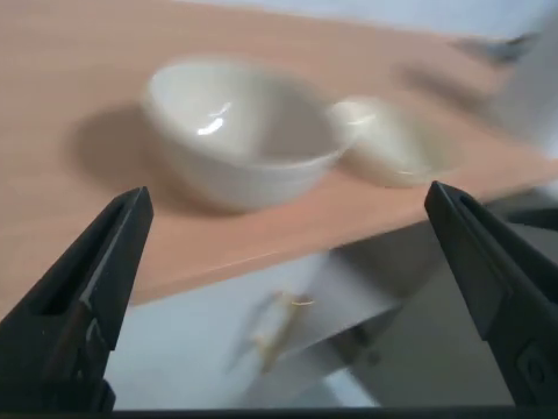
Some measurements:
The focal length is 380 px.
[request] I want to know how far the deep bowl at (241, 128) is from the camera. [centimeters]
[reply] 31.9 cm
[request] So how far away from us is point (224, 115) in this picture in centimeters?
[reply] 31.6 cm
[request] Estimate, in the real 3D scene, the distance from the dish at (392, 142) to the deep bowl at (241, 128). [centimeters]
[reply] 20.6 cm
[request] Distance, point (224, 115) to point (127, 111) in centimeters?
[reply] 9.6 cm
[request] What's the depth to point (127, 111) in centimeters?
[reply] 33.8 cm
